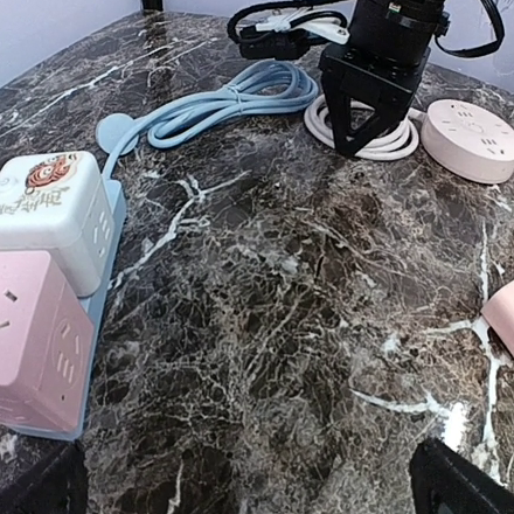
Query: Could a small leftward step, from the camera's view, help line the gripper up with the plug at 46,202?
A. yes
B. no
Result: A
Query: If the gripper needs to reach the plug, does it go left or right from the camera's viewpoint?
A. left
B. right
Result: A
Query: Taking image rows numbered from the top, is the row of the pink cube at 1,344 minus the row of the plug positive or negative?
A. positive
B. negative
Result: A
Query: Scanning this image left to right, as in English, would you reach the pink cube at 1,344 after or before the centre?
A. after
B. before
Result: B
